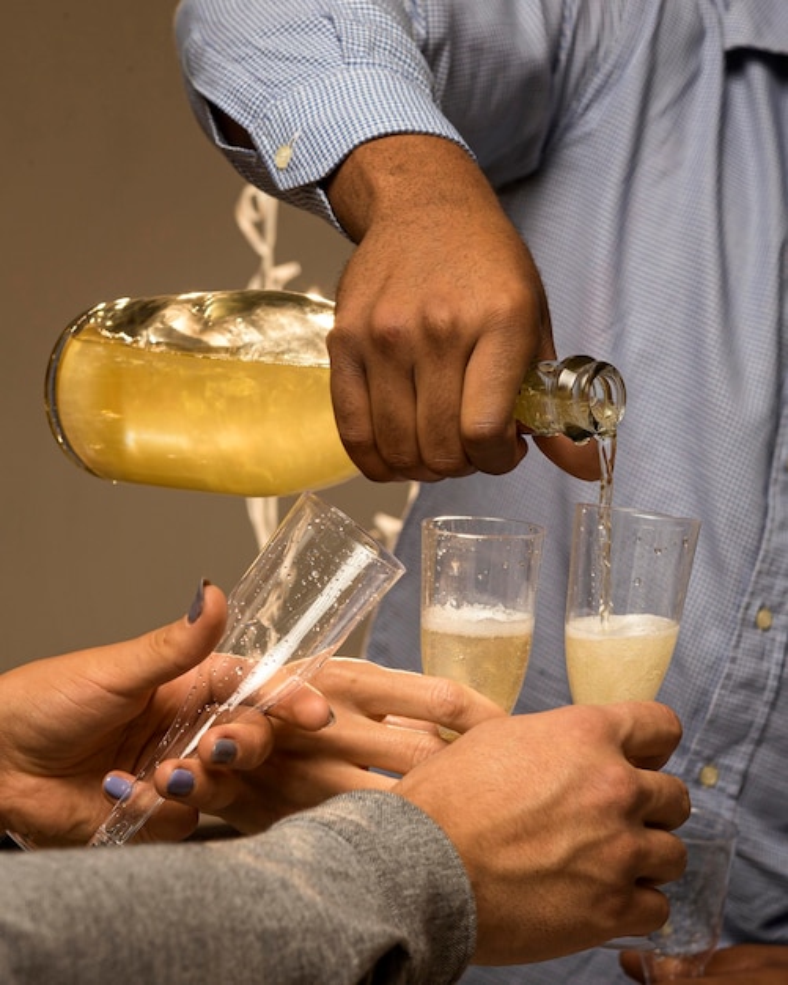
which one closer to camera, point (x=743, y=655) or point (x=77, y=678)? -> point (x=77, y=678)
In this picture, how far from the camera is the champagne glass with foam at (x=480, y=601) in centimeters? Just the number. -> 90.7
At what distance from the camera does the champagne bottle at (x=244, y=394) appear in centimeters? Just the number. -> 99.5
